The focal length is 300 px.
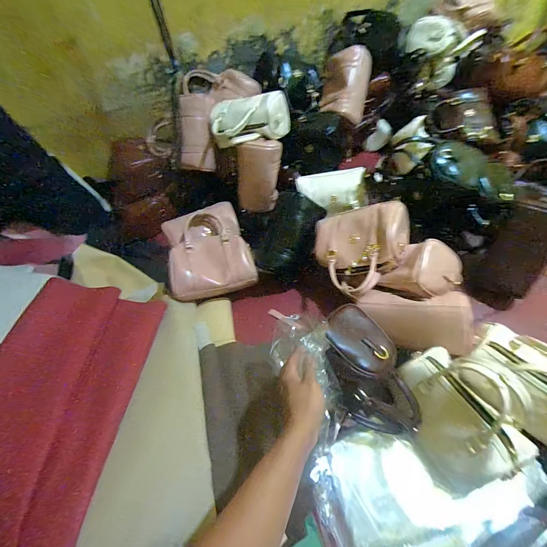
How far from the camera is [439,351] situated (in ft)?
1.927

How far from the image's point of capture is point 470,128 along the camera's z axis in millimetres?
979

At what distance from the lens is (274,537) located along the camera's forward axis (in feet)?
1.121

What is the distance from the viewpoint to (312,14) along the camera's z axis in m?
1.125

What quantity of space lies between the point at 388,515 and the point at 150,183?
1.068 meters

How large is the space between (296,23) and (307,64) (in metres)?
0.138

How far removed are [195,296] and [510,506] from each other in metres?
0.769

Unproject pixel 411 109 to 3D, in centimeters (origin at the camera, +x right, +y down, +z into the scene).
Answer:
(58.1, -69.1, 126.4)

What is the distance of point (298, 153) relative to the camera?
3.859ft

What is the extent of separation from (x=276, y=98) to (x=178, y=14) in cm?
41.9

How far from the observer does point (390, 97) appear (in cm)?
122.0

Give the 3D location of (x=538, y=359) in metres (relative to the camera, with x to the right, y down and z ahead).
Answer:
(0.489, 0.158, 0.554)

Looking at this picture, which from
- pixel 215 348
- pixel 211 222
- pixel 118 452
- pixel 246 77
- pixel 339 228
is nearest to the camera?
pixel 118 452

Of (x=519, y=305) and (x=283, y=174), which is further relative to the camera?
(x=283, y=174)

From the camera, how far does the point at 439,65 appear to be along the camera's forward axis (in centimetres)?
122.9

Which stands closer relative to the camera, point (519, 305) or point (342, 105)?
point (519, 305)

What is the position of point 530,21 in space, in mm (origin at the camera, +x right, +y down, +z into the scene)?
(1332, -1309, 1556)

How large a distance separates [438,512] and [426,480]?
4.8 cm

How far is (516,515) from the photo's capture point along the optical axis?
0.521 metres

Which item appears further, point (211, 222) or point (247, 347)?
point (211, 222)

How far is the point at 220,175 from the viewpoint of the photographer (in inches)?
40.63

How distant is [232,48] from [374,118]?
0.616m

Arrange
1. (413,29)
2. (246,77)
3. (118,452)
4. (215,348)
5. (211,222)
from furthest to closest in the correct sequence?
(413,29), (246,77), (211,222), (215,348), (118,452)
